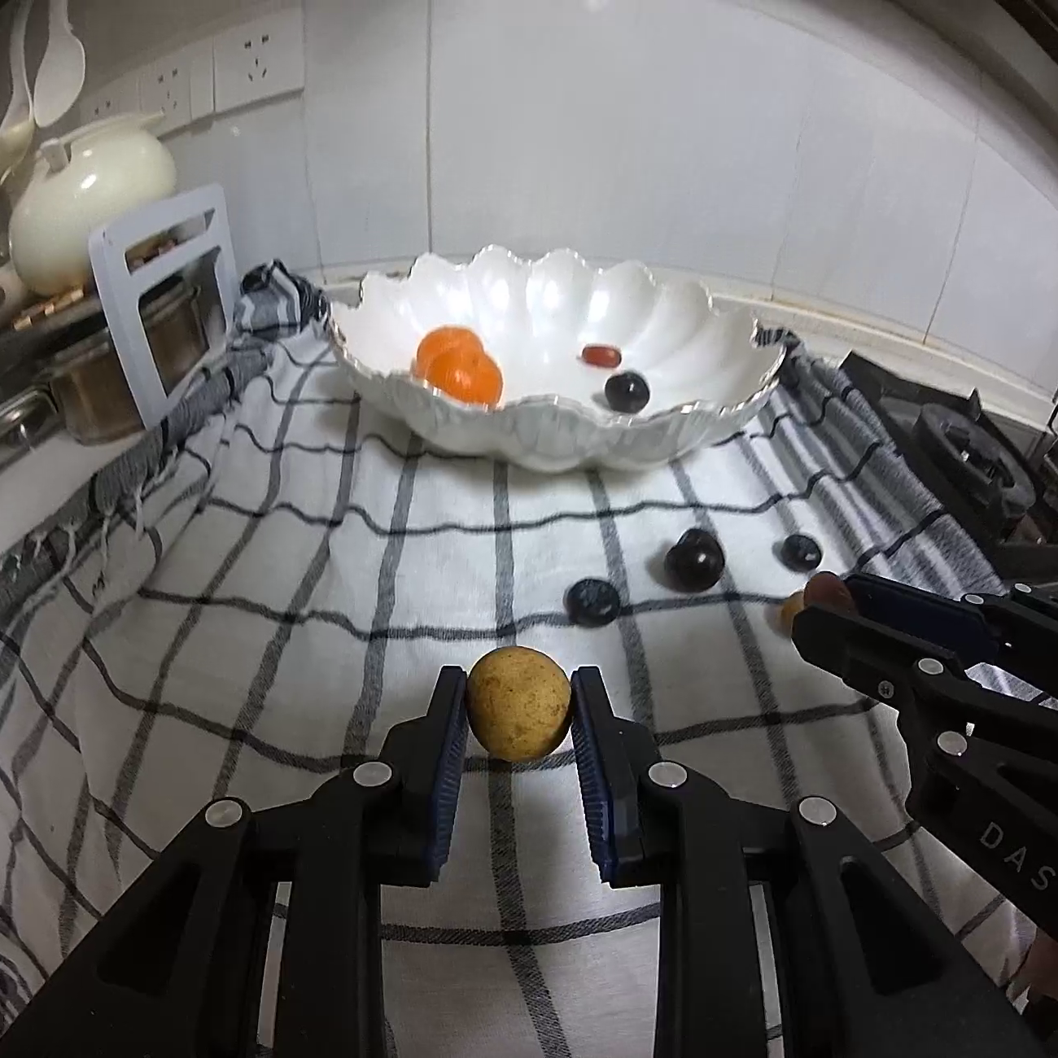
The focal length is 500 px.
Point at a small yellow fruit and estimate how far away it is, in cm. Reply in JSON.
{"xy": [517, 706], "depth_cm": 10.4}
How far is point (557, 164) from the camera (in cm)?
33.4
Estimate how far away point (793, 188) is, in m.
0.33
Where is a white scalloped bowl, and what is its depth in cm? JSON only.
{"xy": [535, 313], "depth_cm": 38.4}
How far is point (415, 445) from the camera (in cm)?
28.4
